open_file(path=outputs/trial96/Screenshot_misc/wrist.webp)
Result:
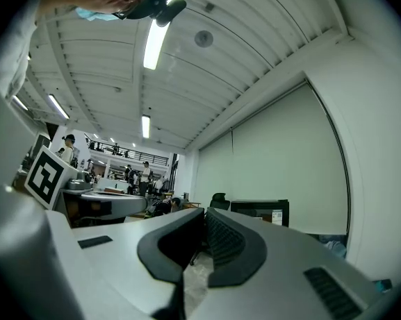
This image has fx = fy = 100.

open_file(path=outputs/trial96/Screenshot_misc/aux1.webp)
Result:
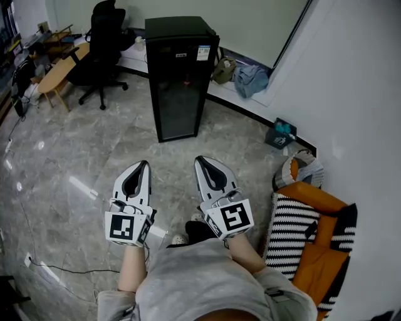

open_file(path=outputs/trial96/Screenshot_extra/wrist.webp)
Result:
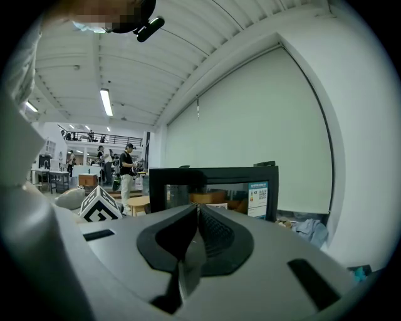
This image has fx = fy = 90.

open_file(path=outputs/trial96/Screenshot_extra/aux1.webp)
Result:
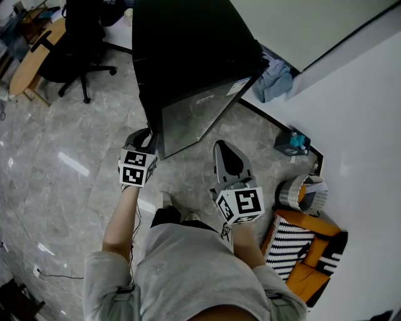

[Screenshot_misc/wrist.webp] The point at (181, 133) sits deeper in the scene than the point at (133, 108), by 1.2 m.
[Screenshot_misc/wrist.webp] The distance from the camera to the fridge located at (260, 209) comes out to 0.6 m.
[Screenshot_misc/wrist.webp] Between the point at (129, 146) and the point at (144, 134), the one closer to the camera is the point at (144, 134).
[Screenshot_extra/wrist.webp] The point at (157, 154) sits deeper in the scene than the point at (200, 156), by 1.6 m.
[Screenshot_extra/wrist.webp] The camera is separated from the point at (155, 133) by 3.6 m.
